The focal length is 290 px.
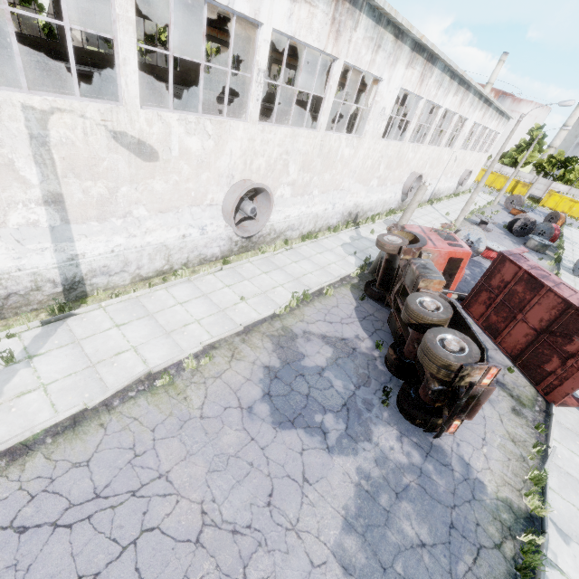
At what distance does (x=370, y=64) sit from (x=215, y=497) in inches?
652

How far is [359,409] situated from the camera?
816 centimetres

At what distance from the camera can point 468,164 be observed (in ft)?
116

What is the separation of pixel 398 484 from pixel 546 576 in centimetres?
319

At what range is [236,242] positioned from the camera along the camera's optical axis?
12.8m

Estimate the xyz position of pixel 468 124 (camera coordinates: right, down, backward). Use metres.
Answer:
(16.73, -15.46, -27.11)

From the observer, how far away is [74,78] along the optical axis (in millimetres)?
6355

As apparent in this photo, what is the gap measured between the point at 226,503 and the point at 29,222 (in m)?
7.85

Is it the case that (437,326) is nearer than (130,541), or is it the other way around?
(130,541)

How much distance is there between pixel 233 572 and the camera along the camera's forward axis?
4941 mm

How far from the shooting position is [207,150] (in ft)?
30.9

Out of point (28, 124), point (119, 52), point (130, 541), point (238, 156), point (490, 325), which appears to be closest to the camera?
point (130, 541)

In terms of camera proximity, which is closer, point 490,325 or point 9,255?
point 9,255

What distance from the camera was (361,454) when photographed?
7.13 meters

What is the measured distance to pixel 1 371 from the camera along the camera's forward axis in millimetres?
6680

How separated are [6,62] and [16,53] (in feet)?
60.8

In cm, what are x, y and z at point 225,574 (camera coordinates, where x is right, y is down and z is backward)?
(-108, 483, -489)

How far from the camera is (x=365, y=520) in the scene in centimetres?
602

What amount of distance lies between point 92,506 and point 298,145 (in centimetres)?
1292

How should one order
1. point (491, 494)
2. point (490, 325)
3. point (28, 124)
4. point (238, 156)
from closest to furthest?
point (28, 124), point (491, 494), point (238, 156), point (490, 325)

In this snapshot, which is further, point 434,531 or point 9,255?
point 9,255

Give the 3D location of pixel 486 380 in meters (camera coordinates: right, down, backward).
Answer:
(4.62, 2.13, -6.80)

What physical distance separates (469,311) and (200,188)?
1311 centimetres
